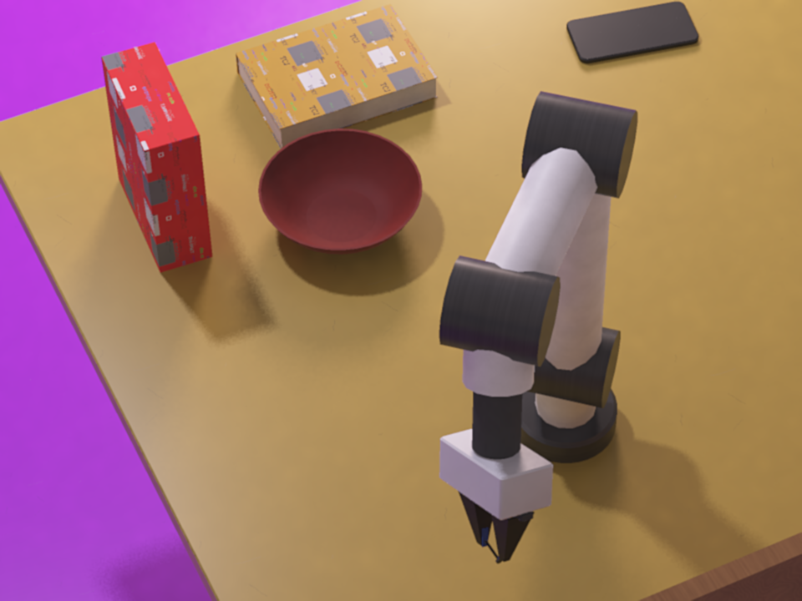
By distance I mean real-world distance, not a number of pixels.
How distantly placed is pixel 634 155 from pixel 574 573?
0.591 metres

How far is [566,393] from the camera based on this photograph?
2.574 meters

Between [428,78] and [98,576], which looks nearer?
[428,78]

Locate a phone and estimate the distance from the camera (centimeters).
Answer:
(631,32), 305.5 centimeters

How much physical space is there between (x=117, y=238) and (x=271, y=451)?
356 mm

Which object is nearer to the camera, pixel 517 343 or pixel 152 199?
pixel 517 343

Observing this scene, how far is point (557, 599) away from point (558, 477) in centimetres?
15.2

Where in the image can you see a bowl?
[340,190]

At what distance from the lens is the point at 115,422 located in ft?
11.522

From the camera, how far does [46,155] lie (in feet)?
9.661

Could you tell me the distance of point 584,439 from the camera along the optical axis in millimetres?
2627

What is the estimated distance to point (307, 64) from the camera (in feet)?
9.804

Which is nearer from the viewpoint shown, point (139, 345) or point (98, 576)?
point (139, 345)

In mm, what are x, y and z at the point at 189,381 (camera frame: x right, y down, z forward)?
(-231, 88, 2727)

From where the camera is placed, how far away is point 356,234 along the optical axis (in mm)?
2855

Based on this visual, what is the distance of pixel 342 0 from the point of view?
4056mm

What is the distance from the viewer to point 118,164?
288.4 cm

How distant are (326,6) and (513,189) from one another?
4.013 ft

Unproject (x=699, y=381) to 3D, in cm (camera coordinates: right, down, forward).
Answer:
(32.4, 8.8, 271.9)
